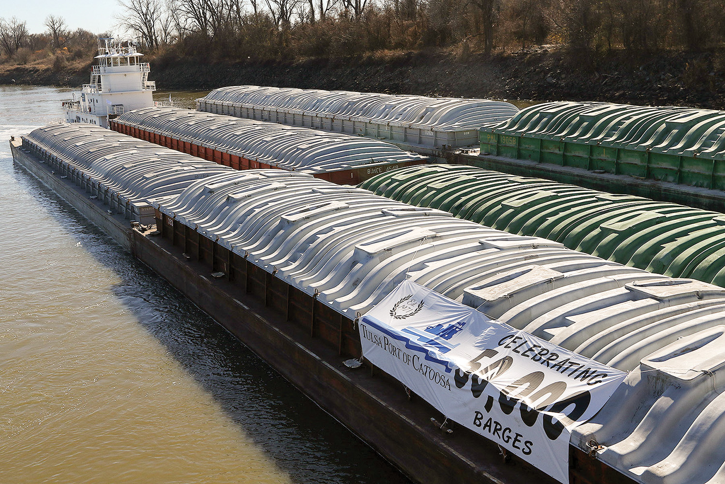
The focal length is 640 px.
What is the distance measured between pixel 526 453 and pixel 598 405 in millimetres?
1146

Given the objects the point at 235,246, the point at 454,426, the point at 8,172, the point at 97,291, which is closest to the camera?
the point at 454,426

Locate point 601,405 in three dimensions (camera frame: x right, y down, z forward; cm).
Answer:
(284, 194, 761)

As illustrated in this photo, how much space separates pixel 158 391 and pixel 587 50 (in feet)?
169

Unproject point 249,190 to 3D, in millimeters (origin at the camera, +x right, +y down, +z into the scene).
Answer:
(-3160, -1422, 17875)

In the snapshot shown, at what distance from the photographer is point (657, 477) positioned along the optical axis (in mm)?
6641

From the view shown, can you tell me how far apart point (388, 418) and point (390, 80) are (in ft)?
215

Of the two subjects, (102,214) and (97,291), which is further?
(102,214)

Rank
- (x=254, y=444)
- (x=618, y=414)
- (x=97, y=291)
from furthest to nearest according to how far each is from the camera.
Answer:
(x=97, y=291) → (x=254, y=444) → (x=618, y=414)

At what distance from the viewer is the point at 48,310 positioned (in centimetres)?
1870

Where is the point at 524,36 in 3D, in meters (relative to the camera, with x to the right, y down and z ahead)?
(16.69, -21.18, 66.19)

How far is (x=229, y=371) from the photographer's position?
48.4ft

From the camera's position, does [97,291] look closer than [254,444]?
No

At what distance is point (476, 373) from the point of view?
8711 millimetres

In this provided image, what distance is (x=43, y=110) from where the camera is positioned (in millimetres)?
73188

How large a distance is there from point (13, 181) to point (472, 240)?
33.7 meters

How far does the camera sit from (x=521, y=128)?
25.5m

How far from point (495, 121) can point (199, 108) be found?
96.5 feet

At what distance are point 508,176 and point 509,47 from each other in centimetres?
5109

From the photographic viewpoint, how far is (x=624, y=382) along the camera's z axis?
7688 mm

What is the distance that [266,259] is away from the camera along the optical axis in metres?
14.2

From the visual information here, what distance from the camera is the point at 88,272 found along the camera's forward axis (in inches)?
859

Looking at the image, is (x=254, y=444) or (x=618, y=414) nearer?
(x=618, y=414)
